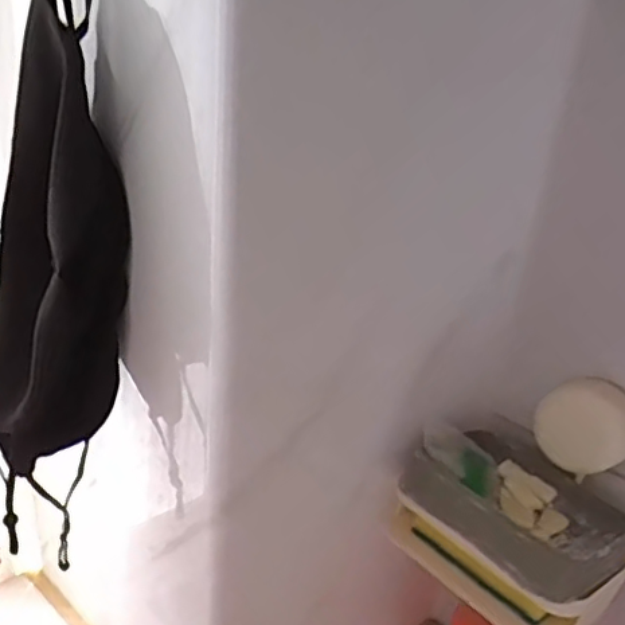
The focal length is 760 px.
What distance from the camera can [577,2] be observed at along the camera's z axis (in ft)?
1.569

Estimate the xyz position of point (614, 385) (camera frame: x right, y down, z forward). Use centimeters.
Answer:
(17.3, 4.7, 46.7)

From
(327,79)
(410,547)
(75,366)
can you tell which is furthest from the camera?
(327,79)

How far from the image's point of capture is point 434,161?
53.6cm

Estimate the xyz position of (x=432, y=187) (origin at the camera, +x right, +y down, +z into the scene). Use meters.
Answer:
(0.075, -0.076, 0.535)

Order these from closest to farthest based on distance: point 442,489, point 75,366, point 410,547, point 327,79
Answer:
1. point 75,366
2. point 442,489
3. point 410,547
4. point 327,79

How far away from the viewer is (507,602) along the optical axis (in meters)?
0.455

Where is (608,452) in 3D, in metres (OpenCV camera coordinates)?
(0.172, 0.086, 0.466)

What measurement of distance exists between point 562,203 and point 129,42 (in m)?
0.268

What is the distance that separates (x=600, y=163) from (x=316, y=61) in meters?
0.214

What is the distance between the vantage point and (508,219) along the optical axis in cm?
50.9

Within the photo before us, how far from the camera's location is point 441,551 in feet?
1.589

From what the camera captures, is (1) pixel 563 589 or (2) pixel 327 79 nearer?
(1) pixel 563 589

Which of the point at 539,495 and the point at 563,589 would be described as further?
the point at 539,495

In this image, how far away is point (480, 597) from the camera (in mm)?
460

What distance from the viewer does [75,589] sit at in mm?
587

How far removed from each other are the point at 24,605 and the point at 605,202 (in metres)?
0.521

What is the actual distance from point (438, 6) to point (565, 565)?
35.2 centimetres

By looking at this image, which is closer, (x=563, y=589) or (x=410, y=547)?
(x=563, y=589)

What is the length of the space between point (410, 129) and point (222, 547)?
0.309 meters

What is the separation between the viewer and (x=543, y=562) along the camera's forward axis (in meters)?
0.407

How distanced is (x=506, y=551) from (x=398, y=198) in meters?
0.248

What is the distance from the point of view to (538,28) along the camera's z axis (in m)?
0.496
